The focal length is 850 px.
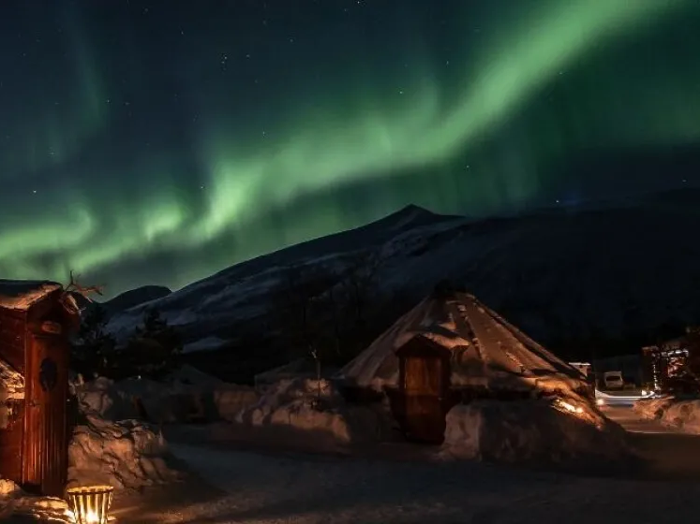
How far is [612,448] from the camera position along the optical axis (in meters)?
19.4

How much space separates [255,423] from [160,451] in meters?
10.1

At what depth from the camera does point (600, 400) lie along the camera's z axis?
44283 millimetres

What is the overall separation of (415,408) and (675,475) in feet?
28.3

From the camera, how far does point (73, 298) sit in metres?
12.9

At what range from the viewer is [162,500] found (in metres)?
13.4

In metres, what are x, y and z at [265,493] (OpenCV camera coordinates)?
(-1.48, 4.05, 14.76)

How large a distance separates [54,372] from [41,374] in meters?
0.22

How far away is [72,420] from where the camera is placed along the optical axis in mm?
15203

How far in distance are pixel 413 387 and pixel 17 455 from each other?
1366 centimetres

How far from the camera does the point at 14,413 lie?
12.2 m

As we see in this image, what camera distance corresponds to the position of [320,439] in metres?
23.2

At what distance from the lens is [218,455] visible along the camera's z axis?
20499mm

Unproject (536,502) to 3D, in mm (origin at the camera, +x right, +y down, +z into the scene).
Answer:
(2830, 3693, 13271)

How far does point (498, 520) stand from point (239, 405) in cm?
2555

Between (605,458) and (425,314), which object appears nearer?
(605,458)

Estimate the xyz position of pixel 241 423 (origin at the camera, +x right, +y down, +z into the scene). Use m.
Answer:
(-3.35, 4.95, 25.85)

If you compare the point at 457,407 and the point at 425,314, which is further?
the point at 425,314

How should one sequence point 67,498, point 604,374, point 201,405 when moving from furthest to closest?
point 604,374 → point 201,405 → point 67,498

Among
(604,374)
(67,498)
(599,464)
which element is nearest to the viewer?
(67,498)

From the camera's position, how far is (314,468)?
17.8m

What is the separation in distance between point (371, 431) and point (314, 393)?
2.72 m
